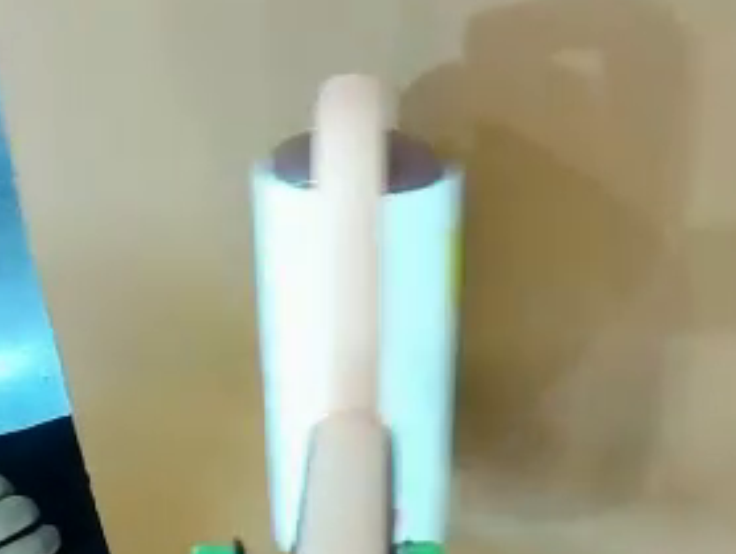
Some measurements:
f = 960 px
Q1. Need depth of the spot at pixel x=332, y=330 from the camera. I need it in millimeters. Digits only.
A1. 177

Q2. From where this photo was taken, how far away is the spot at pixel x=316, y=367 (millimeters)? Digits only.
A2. 178

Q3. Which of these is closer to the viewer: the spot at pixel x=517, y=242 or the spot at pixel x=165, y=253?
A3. spot at pixel x=517, y=242

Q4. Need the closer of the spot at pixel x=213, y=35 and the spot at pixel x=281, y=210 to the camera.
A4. spot at pixel x=281, y=210

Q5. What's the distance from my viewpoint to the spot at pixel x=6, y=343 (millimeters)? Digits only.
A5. 1880

